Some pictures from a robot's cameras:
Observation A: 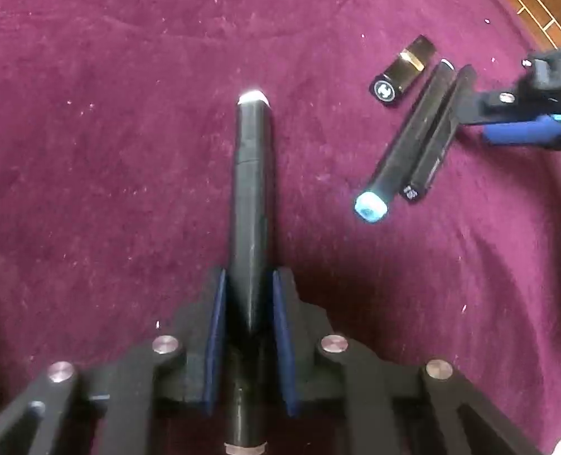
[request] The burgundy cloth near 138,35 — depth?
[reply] From the viewpoint of this photo, the burgundy cloth near 138,35 is 0.147 meters away.
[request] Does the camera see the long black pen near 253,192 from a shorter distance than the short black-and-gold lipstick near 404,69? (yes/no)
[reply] Yes.
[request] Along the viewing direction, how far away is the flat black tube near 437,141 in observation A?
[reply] The camera sees the flat black tube near 437,141 in observation A at a depth of 0.173 meters.
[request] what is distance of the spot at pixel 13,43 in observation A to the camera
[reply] Along the camera's viewing axis, the spot at pixel 13,43 in observation A is 0.121 meters out.
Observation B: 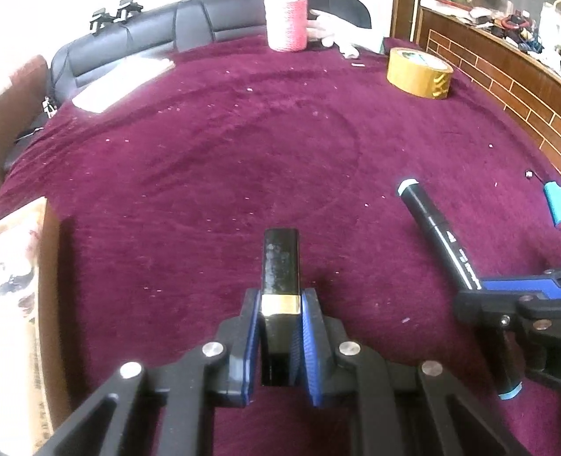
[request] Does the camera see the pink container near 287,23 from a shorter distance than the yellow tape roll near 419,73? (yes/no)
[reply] No.
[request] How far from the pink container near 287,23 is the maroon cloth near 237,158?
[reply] The estimated distance from the pink container near 287,23 to the maroon cloth near 237,158 is 0.353 meters.
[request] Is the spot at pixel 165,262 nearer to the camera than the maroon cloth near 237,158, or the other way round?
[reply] The maroon cloth near 237,158 and the spot at pixel 165,262 differ in depth, and the closer of them is the spot at pixel 165,262.
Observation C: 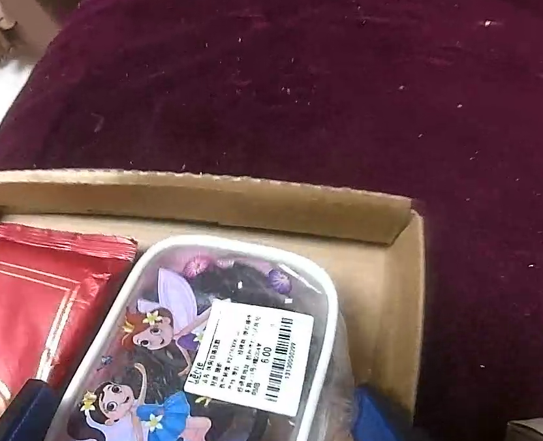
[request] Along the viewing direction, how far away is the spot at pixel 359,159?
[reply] The spot at pixel 359,159 has a depth from the camera of 0.168 meters.
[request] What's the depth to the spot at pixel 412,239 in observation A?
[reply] The spot at pixel 412,239 in observation A has a depth from the camera of 0.163 meters.
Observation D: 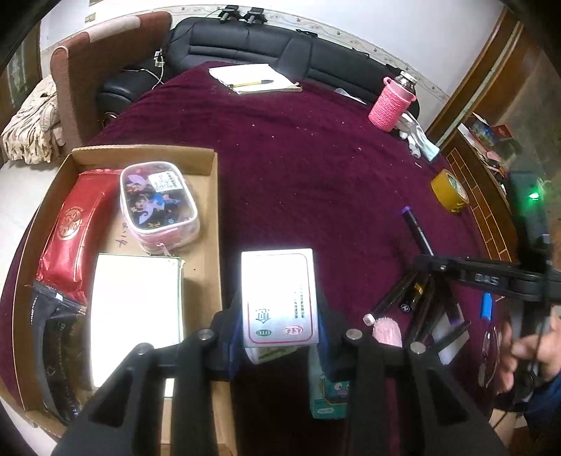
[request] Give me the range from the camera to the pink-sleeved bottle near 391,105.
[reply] The pink-sleeved bottle near 391,105 has a depth from the camera of 0.421 meters.
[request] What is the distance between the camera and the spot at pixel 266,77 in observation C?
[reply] In camera coordinates, the spot at pixel 266,77 in observation C has a depth of 0.188 meters.
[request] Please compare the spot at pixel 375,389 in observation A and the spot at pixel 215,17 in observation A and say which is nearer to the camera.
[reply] Checking the spot at pixel 375,389 in observation A against the spot at pixel 215,17 in observation A, the one with less depth is the spot at pixel 375,389 in observation A.
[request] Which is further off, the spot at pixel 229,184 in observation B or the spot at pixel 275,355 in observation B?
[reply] Comparing the spot at pixel 229,184 in observation B with the spot at pixel 275,355 in observation B, the object at greater depth is the spot at pixel 229,184 in observation B.
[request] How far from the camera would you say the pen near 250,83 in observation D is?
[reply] The depth of the pen near 250,83 in observation D is 0.406 meters.
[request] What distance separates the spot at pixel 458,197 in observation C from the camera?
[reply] Relative to the camera, the spot at pixel 458,197 in observation C sits at a depth of 0.157 meters.
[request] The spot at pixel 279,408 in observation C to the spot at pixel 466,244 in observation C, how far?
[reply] Measured in 3D, the distance from the spot at pixel 279,408 in observation C to the spot at pixel 466,244 in observation C is 0.103 meters.
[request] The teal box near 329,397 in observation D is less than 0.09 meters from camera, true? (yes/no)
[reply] No.
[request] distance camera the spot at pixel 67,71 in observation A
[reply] The camera is separated from the spot at pixel 67,71 in observation A by 0.129 meters.
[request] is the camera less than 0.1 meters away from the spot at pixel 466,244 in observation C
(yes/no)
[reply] No.
